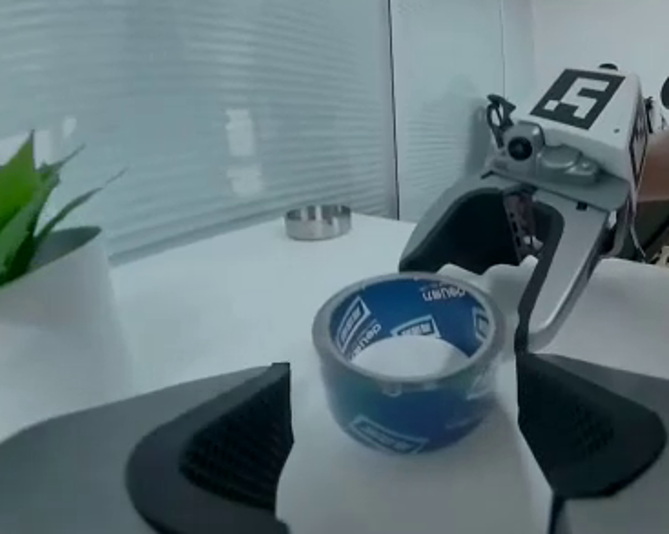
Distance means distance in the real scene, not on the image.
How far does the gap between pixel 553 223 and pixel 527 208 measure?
43 millimetres

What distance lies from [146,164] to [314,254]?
0.953ft

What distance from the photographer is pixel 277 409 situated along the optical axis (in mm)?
85

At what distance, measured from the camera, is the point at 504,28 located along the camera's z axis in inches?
40.10

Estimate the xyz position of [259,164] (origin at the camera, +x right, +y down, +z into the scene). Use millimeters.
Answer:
(-143, -183, 490)

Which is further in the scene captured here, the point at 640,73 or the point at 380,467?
the point at 640,73

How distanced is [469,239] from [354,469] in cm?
17.4

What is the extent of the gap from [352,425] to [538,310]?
10.3cm

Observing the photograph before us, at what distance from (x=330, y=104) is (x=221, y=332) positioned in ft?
1.697

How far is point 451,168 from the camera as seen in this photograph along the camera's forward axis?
95.3cm

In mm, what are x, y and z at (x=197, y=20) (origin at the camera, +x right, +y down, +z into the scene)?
(-244, -371, 328)

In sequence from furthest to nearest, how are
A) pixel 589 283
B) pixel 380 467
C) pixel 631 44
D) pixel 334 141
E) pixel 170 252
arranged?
1. pixel 631 44
2. pixel 334 141
3. pixel 170 252
4. pixel 589 283
5. pixel 380 467

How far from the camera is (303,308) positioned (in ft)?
0.792

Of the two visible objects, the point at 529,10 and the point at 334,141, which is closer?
the point at 334,141

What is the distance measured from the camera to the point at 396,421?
104 millimetres

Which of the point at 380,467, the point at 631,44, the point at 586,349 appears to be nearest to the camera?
the point at 380,467

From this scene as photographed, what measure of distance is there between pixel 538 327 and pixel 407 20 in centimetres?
88.6

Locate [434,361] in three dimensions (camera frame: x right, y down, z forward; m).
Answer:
(0.058, 0.059, 0.157)

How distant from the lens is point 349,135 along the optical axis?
1.959 feet

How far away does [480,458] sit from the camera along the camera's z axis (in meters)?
0.103

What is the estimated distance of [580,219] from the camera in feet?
0.374

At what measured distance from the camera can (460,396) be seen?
0.097m

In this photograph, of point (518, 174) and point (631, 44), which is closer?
point (518, 174)
